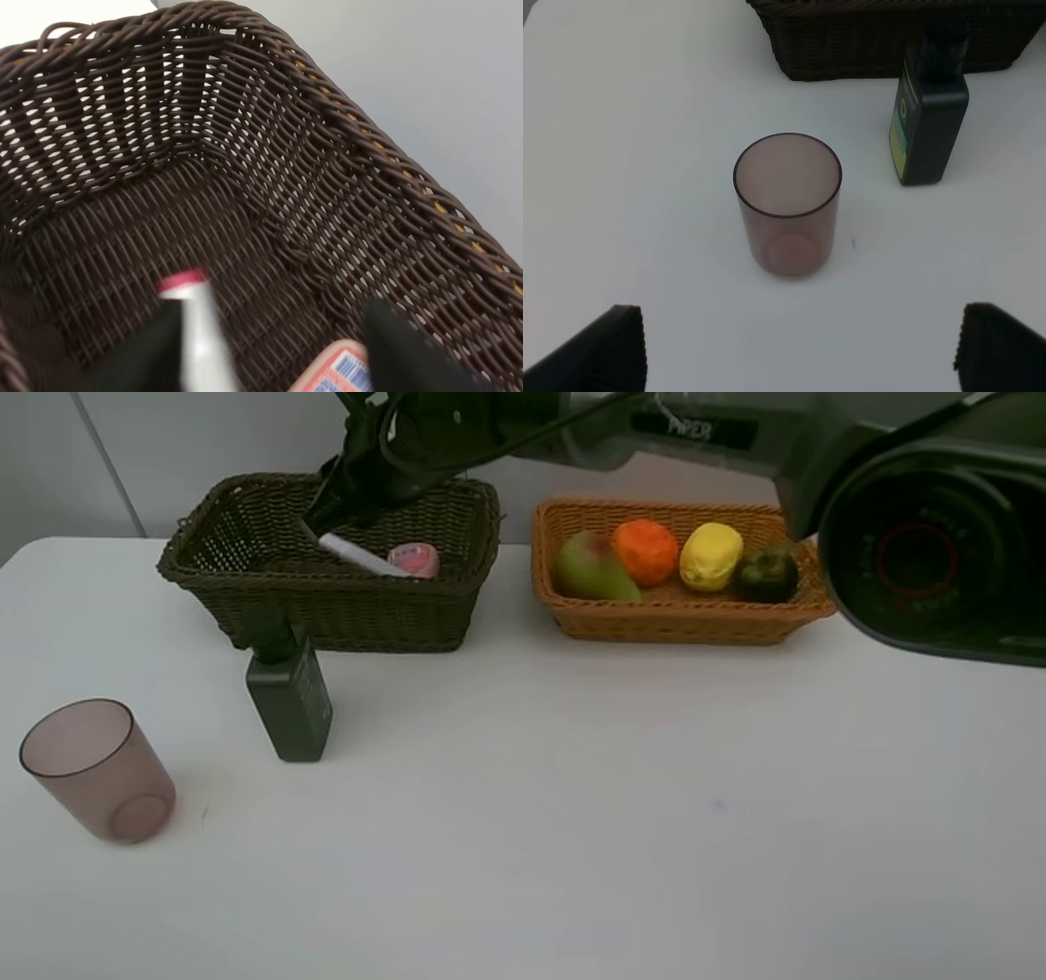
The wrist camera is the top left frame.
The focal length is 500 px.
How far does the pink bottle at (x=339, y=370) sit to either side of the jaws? Just about 0.039 m right.
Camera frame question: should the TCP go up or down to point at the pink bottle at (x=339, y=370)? Direction: down.
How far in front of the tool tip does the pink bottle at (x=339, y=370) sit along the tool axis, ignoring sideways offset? Something like 0.100 m.
